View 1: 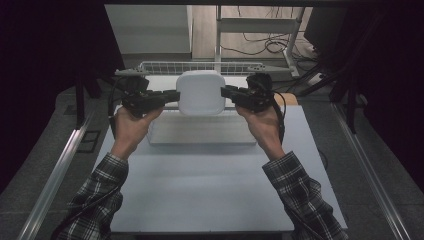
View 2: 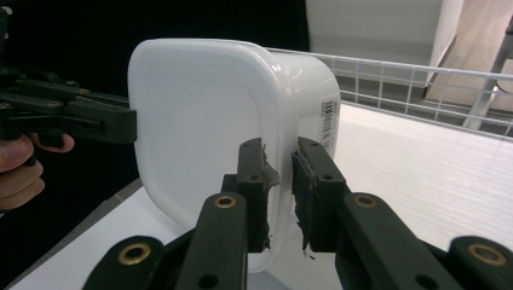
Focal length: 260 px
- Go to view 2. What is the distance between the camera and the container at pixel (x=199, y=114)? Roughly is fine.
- Approximately 15 centimetres
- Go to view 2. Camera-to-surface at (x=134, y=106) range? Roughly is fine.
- Approximately 18 centimetres
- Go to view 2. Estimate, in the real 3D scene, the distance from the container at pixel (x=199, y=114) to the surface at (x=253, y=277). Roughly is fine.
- Approximately 30 centimetres
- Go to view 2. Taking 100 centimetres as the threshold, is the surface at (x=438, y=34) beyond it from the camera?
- Yep
